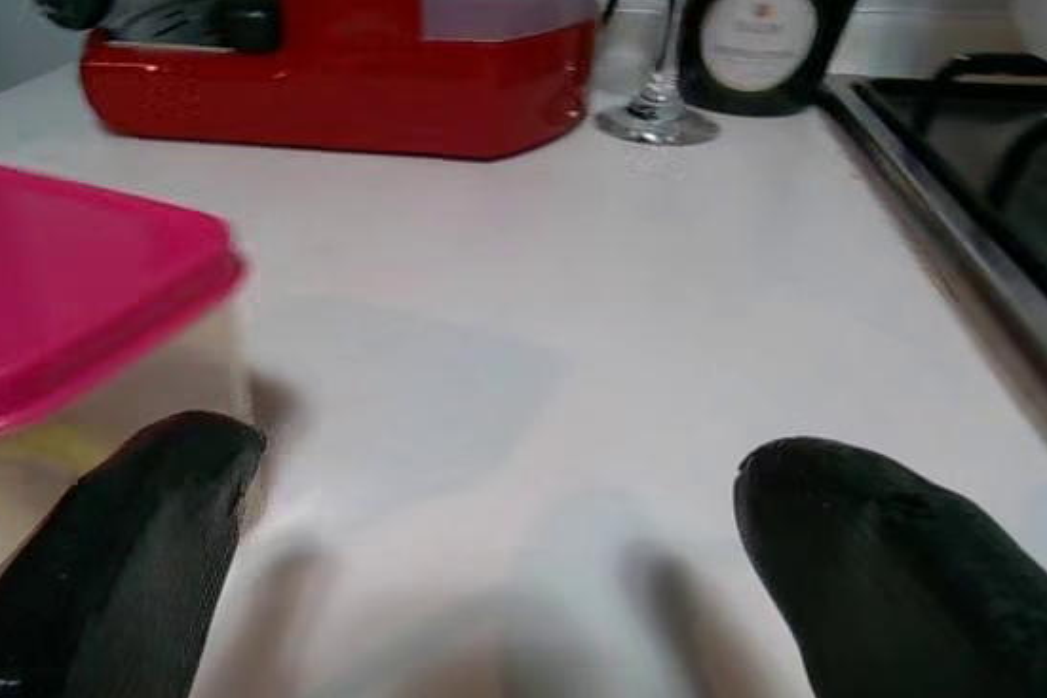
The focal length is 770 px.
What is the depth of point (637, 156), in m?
0.386
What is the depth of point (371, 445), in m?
0.199
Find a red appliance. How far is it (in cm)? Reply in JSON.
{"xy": [436, 46], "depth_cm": 34.5}
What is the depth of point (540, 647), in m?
0.151
